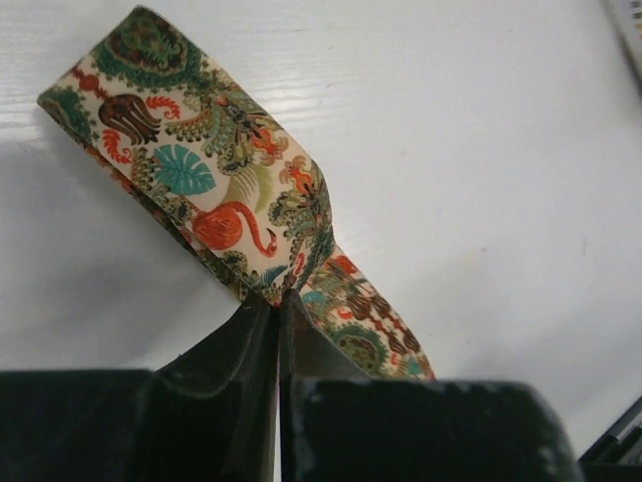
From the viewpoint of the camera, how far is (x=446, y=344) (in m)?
0.28

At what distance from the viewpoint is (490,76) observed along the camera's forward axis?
274mm

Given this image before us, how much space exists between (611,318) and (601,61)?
0.23 metres

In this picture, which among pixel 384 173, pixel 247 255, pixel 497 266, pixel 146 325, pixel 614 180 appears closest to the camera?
pixel 247 255

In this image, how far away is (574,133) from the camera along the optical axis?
1.121 feet

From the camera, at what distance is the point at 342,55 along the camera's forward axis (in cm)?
20.7

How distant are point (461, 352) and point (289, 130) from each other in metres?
0.19

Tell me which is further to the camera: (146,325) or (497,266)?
(497,266)

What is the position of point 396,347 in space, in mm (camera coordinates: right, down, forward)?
(39, 56, 229)

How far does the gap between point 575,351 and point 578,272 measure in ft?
0.24

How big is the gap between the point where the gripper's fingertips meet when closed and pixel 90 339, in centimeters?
7.4

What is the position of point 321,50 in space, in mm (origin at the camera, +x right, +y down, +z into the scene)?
(0, -87, 200)

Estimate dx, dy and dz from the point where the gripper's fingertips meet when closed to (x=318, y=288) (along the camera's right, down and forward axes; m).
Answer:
(0.013, 0.004, 0.054)

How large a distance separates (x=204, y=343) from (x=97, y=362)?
90 millimetres

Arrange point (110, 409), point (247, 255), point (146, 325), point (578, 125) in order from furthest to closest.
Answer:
point (578, 125) > point (146, 325) > point (247, 255) > point (110, 409)

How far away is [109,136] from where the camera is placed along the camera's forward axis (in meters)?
0.12

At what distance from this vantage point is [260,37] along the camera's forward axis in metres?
0.18

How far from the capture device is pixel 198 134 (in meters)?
0.13

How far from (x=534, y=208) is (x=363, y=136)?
0.17 m

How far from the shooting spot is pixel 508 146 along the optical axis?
0.29 m

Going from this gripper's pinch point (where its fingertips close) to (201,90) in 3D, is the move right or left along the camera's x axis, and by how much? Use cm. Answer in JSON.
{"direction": "left", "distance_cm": 2.2}

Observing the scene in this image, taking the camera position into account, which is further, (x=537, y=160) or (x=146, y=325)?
(x=537, y=160)

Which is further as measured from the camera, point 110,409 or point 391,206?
point 391,206

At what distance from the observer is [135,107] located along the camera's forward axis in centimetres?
12.5

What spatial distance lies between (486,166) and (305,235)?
0.19 m

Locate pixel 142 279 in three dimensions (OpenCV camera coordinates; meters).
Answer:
(-0.069, 0.015, 0.164)

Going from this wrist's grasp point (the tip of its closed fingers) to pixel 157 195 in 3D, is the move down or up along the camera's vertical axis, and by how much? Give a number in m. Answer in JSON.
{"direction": "up", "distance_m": 0.032}
